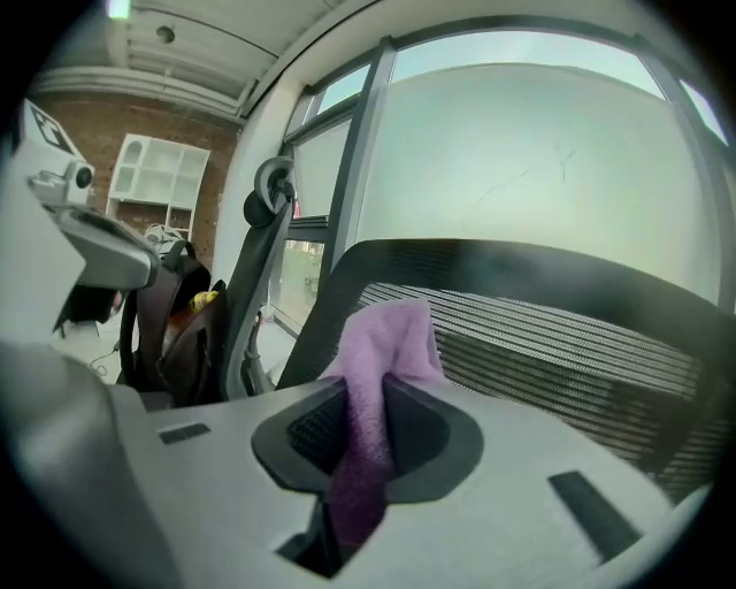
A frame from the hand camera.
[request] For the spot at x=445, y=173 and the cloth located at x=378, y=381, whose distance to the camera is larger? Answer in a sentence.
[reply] Depth comparison of the spot at x=445, y=173 and the cloth located at x=378, y=381: the farther is the spot at x=445, y=173.
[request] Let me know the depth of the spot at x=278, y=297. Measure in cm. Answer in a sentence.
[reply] In camera coordinates, the spot at x=278, y=297 has a depth of 146.1 centimetres.
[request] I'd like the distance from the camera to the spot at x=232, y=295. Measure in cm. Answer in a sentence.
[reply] The depth of the spot at x=232, y=295 is 35.0 centimetres.
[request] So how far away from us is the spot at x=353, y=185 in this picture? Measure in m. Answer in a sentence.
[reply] The spot at x=353, y=185 is at a depth of 0.743 metres.
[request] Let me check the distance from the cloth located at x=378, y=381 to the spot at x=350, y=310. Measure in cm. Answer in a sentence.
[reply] Taking depth into account, the cloth located at x=378, y=381 and the spot at x=350, y=310 are 7.6 centimetres apart.
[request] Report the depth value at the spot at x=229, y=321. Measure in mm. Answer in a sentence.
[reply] From the lens, the spot at x=229, y=321 is about 321 millimetres away.
